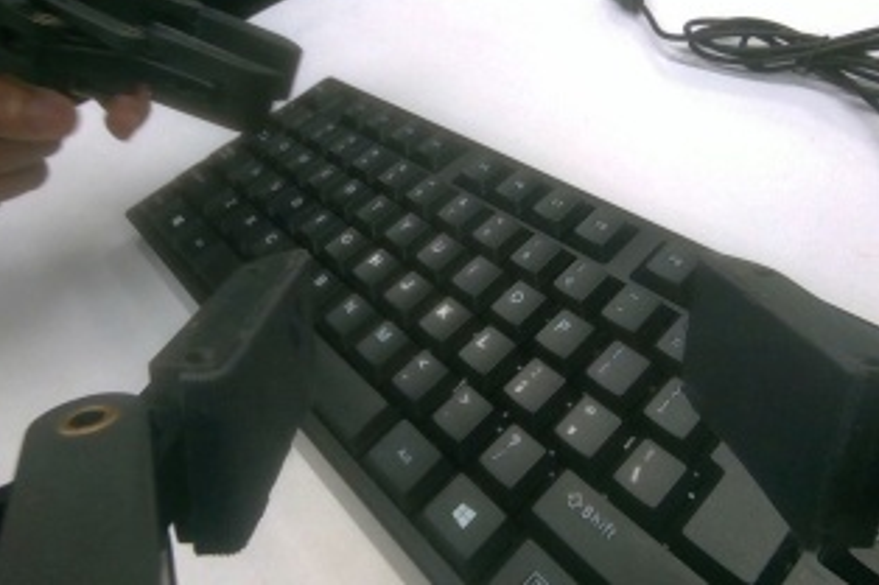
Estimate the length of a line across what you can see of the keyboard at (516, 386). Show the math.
Physical span ~ 12.4 cm
Endpoints: (372, 508), (689, 242)
Span in the image = sqrt((689 - 372)**2 + (508 - 242)**2) = 414 px
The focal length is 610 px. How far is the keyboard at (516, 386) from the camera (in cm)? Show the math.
Depth = focal length * physical span / span in the image = 610 * 12.4 / 414 = 18.3 cm
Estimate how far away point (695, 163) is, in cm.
25.1
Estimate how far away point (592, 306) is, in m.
0.186
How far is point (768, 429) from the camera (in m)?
0.079
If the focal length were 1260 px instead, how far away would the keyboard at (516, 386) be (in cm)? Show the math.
Depth = focal length * physical span / span in the image = 1260 * 12.4 / 414 = 37.7 cm
